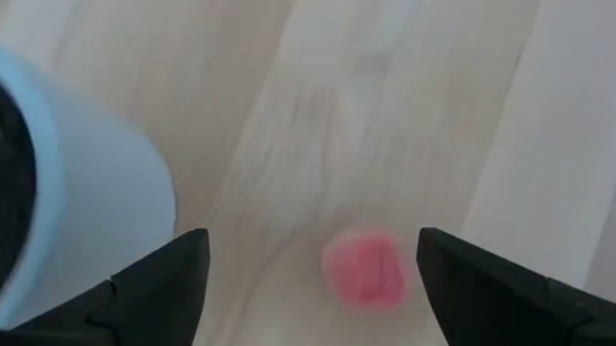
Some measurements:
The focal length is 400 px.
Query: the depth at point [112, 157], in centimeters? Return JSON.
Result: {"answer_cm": 11.4}
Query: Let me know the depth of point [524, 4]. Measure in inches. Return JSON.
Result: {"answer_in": 6.5}
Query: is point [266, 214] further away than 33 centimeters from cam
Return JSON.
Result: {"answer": false}
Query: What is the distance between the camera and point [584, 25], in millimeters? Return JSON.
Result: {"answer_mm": 163}
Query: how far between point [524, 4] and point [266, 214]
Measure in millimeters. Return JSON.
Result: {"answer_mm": 134}
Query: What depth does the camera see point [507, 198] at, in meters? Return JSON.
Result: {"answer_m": 0.155}
